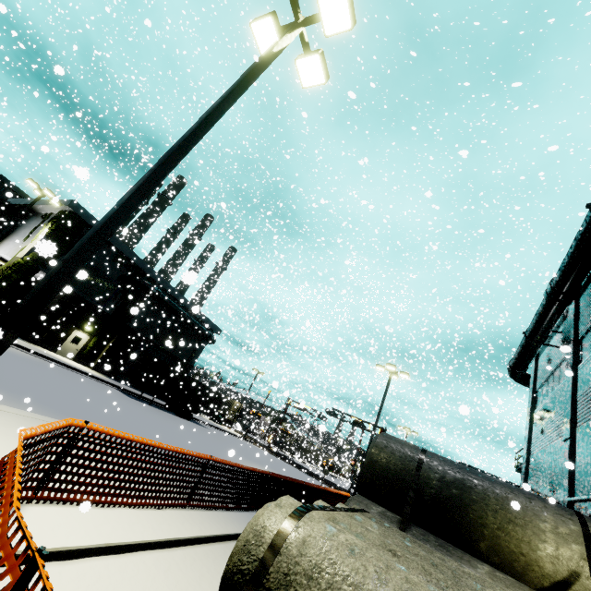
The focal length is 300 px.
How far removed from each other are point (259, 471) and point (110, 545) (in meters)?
5.13

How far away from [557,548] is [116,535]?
8.03 meters

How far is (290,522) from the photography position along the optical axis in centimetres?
241

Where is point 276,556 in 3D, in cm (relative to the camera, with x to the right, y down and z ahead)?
(-14, 193, 219)

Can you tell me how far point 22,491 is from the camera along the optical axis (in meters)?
3.88

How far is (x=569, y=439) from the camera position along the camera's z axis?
13016 mm

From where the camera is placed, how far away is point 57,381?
15062 millimetres

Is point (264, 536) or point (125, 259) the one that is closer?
point (264, 536)

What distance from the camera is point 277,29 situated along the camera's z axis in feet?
22.2

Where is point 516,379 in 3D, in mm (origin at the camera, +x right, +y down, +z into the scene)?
(16816, 6425, 22469)

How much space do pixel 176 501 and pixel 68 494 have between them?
2.88m

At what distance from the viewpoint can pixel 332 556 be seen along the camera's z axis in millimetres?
2193

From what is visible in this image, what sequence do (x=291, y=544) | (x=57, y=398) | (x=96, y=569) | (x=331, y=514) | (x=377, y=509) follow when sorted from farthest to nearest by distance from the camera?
(x=57, y=398), (x=377, y=509), (x=96, y=569), (x=331, y=514), (x=291, y=544)

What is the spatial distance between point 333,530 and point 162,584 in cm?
328

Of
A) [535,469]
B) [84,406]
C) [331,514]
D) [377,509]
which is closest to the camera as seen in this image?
[331,514]

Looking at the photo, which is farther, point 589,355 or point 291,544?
point 589,355

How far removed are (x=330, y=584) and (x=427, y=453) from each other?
22.8 ft

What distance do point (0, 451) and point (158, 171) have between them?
5.33 m

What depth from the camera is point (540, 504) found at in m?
6.48

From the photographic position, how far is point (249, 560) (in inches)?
87.3

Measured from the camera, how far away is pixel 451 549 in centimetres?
602

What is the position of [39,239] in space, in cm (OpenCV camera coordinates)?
(-1950, -425, 2248)

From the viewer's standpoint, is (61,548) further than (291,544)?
Yes
